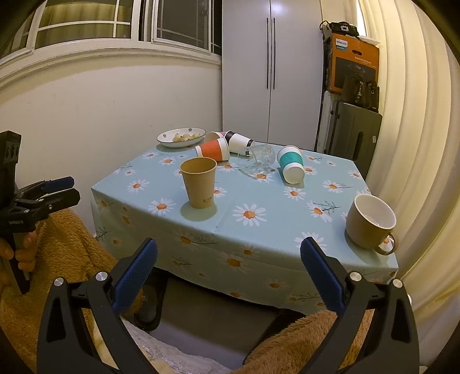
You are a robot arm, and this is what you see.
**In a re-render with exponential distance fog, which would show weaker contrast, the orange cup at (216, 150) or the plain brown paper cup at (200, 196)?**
the orange cup

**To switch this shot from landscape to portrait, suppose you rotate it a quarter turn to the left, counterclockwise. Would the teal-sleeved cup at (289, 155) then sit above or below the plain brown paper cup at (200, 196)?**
above

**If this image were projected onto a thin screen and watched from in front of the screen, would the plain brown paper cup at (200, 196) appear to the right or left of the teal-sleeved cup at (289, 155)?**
left

